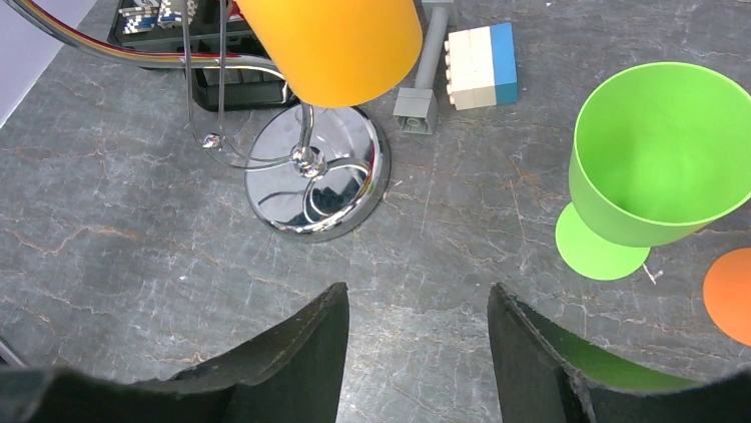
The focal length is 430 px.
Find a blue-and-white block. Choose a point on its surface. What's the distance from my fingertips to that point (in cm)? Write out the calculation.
Where the fingertips would meet: pixel (417, 290), depth ≈ 15.0 cm
Blue-and-white block: pixel (479, 47), depth ≈ 38.9 cm
Forward = object depth − fingertip depth = 38.9 − 15.0 = 23.9 cm
Right of the fingertips ≈ 5.3 cm
Down from the fingertips ≈ -19.2 cm
Straight-line distance = √(forward² + right² + down²) = √(23.9² + 5.3² + (-19.2)²) = 31.1 cm
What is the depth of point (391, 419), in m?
0.352
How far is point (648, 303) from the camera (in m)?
0.333
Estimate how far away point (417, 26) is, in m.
0.214
